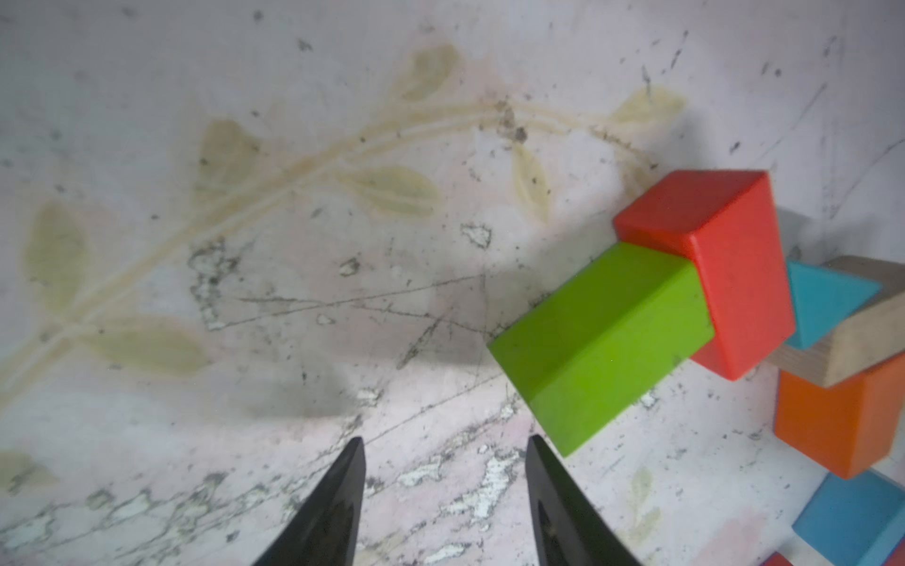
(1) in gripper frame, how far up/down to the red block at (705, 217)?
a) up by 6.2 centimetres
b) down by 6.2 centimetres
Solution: a
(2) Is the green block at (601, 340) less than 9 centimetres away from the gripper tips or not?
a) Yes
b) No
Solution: a
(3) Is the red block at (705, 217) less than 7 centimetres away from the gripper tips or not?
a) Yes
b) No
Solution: b
